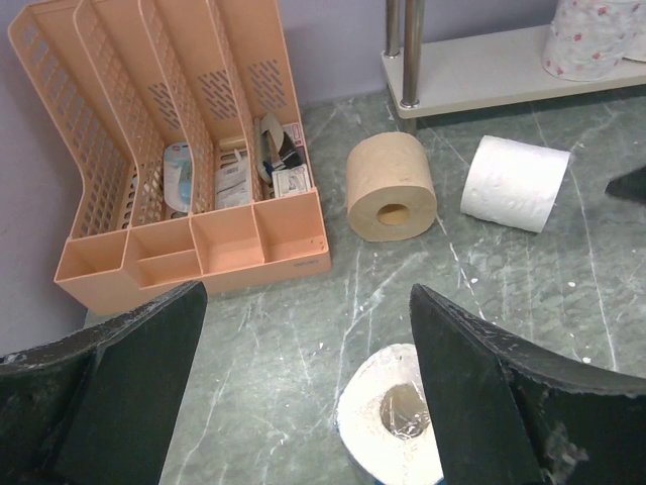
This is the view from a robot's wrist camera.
Someone behind the camera is looking at the white paper towel roll at column 515, row 179. Which way should they turn their head to see the tan roll at column 391, row 194, right or left? Left.
Would turning the camera right swing it toward or away from the white paper towel roll at column 515, row 179? Toward.
From the camera's view, which way should the gripper move to get away from the tan roll at column 391, row 194: left or right? Left.
